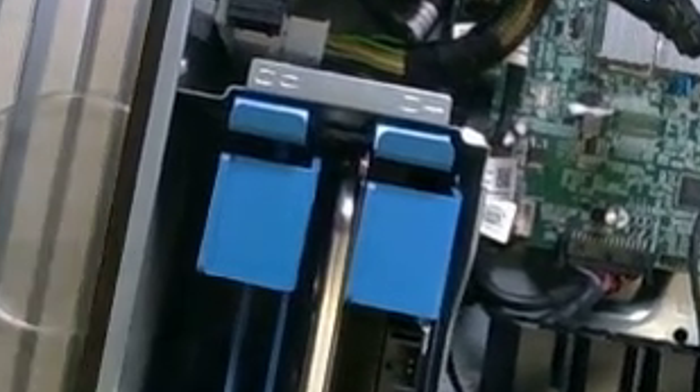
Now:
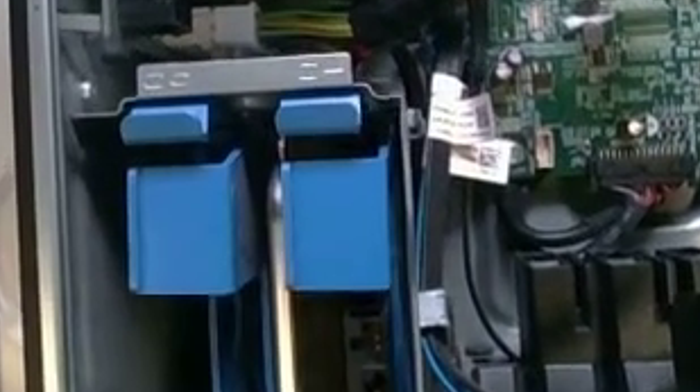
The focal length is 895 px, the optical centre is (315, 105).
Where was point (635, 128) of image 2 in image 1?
[610, 217]
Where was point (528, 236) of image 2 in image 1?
[493, 295]
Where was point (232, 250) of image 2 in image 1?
[301, 251]
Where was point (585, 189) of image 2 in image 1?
[552, 263]
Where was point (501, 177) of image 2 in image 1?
[502, 236]
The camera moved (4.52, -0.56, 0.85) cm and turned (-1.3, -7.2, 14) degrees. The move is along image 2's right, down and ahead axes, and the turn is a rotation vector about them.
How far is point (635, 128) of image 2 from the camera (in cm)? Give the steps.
Same point in image 1: (610, 217)
Lens distortion: small
With the camera's turn undone = (610, 217) rotated by (1.3, 7.2, -14) degrees = (756, 109)
Parallax in x = 756 - 635 = 121 px
Pixels from centre = 756 - 315 = 441 px
Depth = (focal length * move right - pixels from centre * move ahead) / parallax = (895 * 4.52 - 441 * 0.85) / 121 = (4045.4 - 374.85) / 121 = 3670.55 / 121 = 30.3 cm
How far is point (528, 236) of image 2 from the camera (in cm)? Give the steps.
Same point in image 1: (493, 295)
Lens distortion: small
With the camera's turn undone = (493, 295) rotated by (1.3, 7.2, -14) degrees = (652, 216)
Parallax in x = 652 - 528 = 124 px
Pixels from centre = 652 - 315 = 337 px
Depth = (focal length * move right - pixels from centre * move ahead) / parallax = (895 * 4.52 - 337 * 0.85) / 124 = (4045.4 - 286.45) / 124 = 3758.95 / 124 = 30.3 cm
